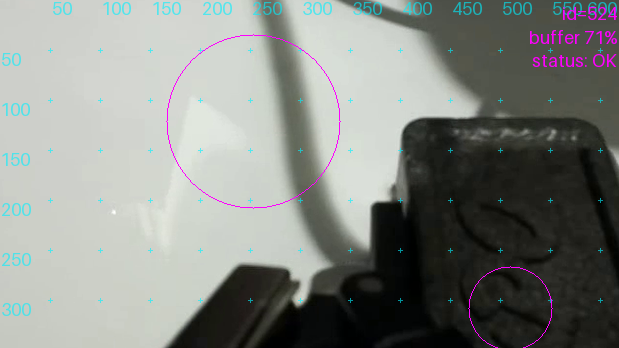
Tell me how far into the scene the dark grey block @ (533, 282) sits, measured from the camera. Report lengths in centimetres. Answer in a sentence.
Along the camera's viewing axis, the dark grey block @ (533, 282) is 13.5 cm out.
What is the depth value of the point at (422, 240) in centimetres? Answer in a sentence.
The picture puts the point at (422, 240) at a depth of 14.2 cm.
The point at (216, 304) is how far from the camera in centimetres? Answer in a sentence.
The camera sees the point at (216, 304) at a depth of 11.6 cm.
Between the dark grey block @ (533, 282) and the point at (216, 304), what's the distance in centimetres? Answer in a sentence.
The 3D distance between the dark grey block @ (533, 282) and the point at (216, 304) comes to 6.1 cm.
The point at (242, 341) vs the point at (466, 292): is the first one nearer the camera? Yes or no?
yes
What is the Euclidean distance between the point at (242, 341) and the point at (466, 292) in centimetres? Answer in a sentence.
Measured point to point, the point at (242, 341) and the point at (466, 292) are 4.8 cm apart.
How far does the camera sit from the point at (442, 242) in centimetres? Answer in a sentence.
The range from the camera to the point at (442, 242) is 14.2 cm.
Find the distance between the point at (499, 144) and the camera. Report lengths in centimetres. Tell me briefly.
The point at (499, 144) sits 16.0 cm from the camera.
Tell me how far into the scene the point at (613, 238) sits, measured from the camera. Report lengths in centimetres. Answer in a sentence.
Seen from the camera, the point at (613, 238) lies at a depth of 14.0 cm.
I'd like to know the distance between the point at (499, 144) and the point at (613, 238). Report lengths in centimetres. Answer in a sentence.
Measured in 3D, the distance from the point at (499, 144) to the point at (613, 238) is 3.4 cm.
